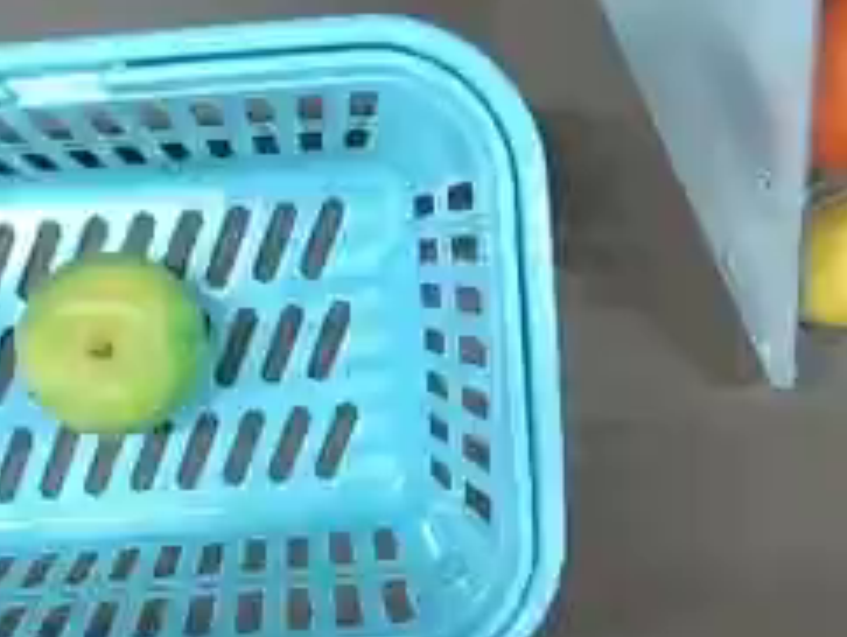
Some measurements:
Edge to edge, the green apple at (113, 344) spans 7.8 centimeters.
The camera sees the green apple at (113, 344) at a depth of 56.8 centimeters.
